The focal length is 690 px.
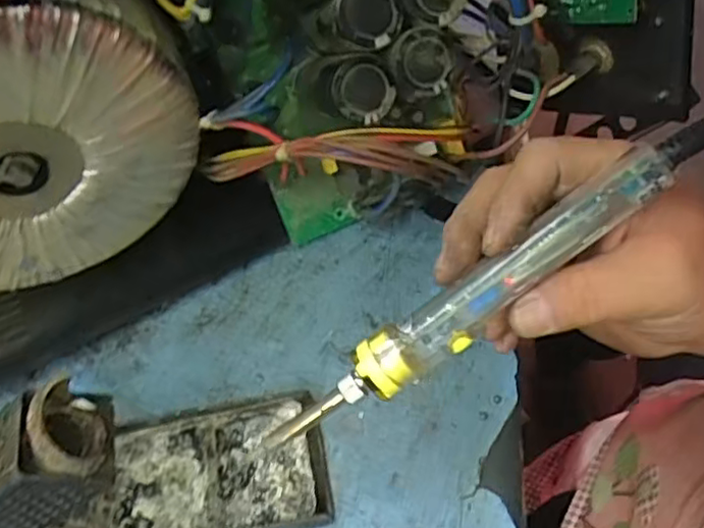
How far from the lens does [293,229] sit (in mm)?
443

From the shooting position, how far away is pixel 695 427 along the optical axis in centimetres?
36.3

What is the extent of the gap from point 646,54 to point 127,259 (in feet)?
1.120

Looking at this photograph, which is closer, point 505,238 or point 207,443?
point 505,238

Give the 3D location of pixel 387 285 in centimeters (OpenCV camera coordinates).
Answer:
(2.2, 1.4, 42.8)

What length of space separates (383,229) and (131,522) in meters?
0.221

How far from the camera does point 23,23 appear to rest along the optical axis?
283mm

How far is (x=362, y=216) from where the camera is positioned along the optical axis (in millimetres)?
445

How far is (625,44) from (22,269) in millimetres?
368

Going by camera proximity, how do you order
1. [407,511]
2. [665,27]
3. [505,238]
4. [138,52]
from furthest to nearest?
[665,27] → [407,511] → [138,52] → [505,238]

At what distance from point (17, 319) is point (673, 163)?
1.211 ft

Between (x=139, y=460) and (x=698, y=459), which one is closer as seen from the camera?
(x=698, y=459)

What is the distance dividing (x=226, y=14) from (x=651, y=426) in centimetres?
33.7

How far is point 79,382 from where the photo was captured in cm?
42.3

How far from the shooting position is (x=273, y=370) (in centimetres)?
40.9

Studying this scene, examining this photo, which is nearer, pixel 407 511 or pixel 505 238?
pixel 505 238

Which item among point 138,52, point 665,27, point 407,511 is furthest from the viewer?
point 665,27

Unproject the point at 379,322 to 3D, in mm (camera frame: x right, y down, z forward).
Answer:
(17, 35, 418)

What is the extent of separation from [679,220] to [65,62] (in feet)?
0.873

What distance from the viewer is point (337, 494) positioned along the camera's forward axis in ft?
1.206

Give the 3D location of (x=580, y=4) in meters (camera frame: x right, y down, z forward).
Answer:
(0.137, -0.155, 0.403)

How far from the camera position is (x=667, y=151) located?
0.261 meters

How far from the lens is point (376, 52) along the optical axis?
1.137ft
